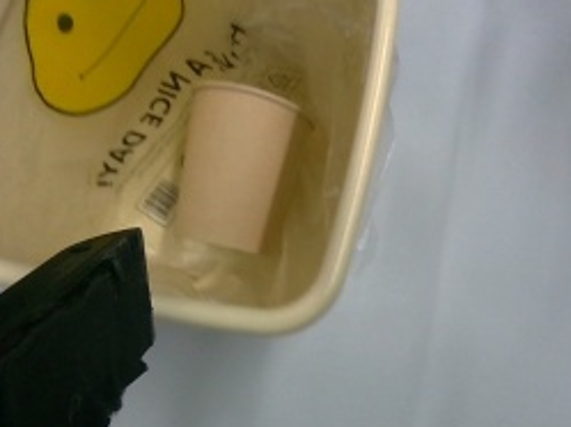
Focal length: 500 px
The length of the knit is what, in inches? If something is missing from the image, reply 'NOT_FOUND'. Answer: NOT_FOUND
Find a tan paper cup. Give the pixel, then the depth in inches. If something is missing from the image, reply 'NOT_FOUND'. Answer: (237,164), 10.1 inches
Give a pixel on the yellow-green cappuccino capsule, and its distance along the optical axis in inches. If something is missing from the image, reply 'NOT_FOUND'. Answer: NOT_FOUND
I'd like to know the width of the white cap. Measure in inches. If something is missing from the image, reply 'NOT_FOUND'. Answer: NOT_FOUND
